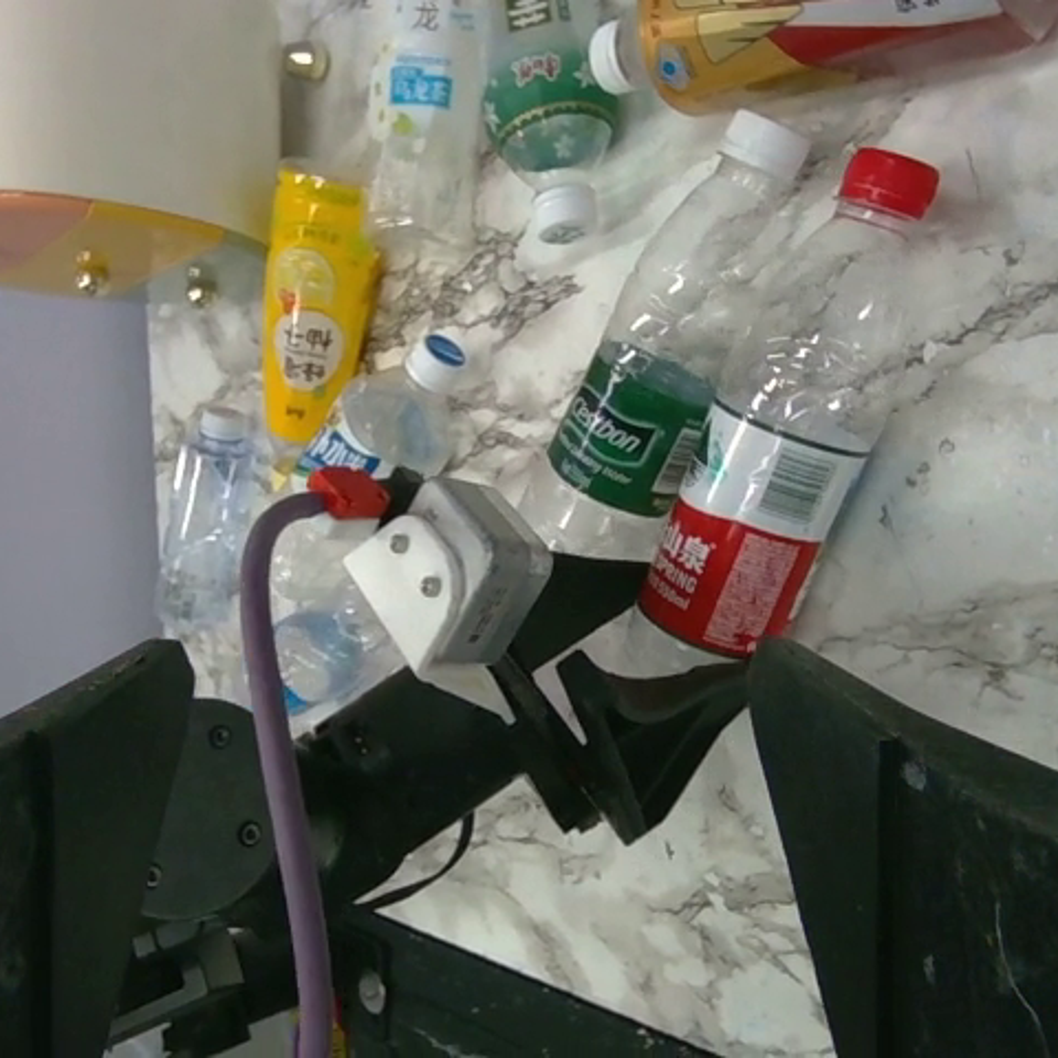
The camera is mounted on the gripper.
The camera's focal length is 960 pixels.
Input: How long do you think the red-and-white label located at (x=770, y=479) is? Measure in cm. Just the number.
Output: 8.8
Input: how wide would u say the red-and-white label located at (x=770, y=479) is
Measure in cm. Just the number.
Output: 5.7
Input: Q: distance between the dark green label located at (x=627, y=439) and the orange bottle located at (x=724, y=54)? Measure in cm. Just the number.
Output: 15.1
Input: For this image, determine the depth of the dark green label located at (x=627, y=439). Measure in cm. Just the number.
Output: 39.7
